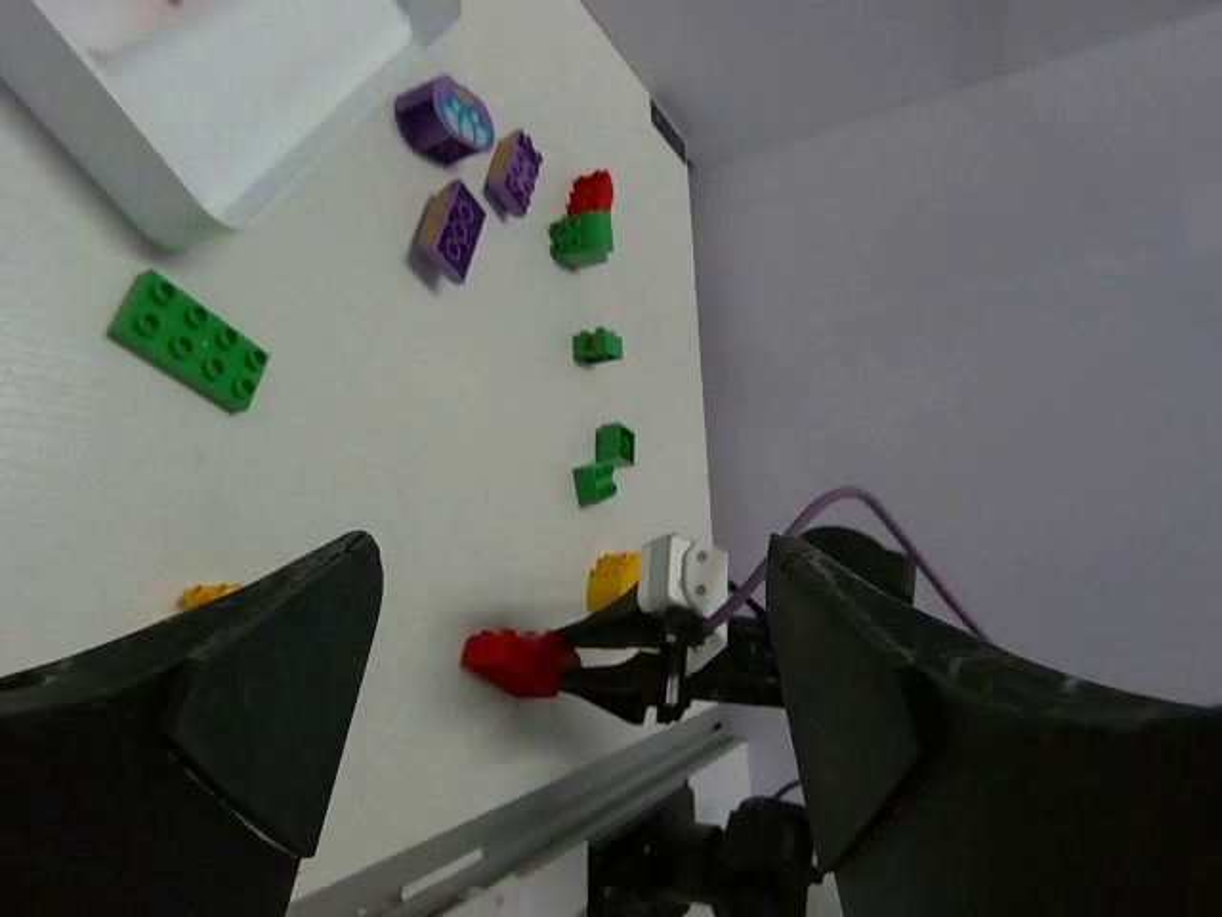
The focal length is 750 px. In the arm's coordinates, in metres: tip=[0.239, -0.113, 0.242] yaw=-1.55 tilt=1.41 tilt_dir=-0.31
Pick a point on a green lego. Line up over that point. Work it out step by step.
Green lego: at (163, 325)
Where the gripper would land: left of the image
Error right in the image ≈ 0.030 m
Error up in the image ≈ 0.118 m
Image right, in the arm's axes = (cos(yaw), sin(yaw)) = (cos(-1.55), sin(-1.55)) = (0.021, -1.000)
Image up, in the arm's axes = (-sin(yaw), cos(yaw)) = (1.000, 0.021)
Move = error right × image right + error up × image up = 0.030 × (0.021, -1.000) + 0.118 × (1.000, 0.021) = (0.119, -0.028) m
New position = tip + move = (0.239, -0.113) + (0.119, -0.028) = (0.358, -0.141) m
Length of the move = √(0.119² + (-0.028)²) = 0.122 m
Lined up before moving (within 0.02 m)? 0.122 ≥ 0.02, so no
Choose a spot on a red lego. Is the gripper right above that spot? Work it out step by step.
Red lego: at (524, 663)
Where the gripper would land: left of the image
Error right in the image ≈ 0.287 m
Error up in the image ≈ -0.003 m
Image right, in the arm's axes = (cos(yaw), sin(yaw)) = (cos(-1.55), sin(-1.55)) = (0.021, -1.000)
Image up, in the arm's axes = (-sin(yaw), cos(yaw)) = (1.000, 0.021)
Move = error right × image right + error up × image up = 0.287 × (0.021, -1.000) + (-0.003) × (1.000, 0.021) = (0.003, -0.287) m
New position = tip + move = (0.239, -0.113) + (0.003, -0.287) = (0.242, -0.400) m
Length of the move = √(0.003² + (-0.287)²) = 0.287 m
Lined up (within 0.02 m)? 0.287 ≥ 0.02, so no
